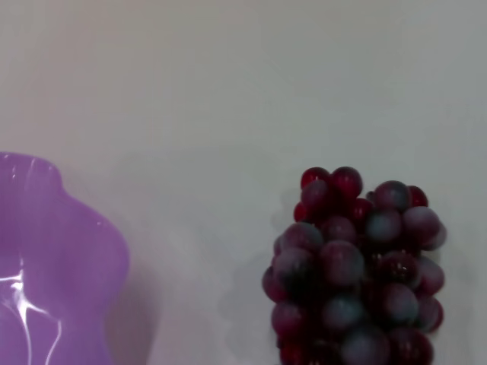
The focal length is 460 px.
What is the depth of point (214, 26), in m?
0.410
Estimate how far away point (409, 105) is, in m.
0.332
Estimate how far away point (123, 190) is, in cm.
30.0
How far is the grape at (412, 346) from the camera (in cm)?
18.0
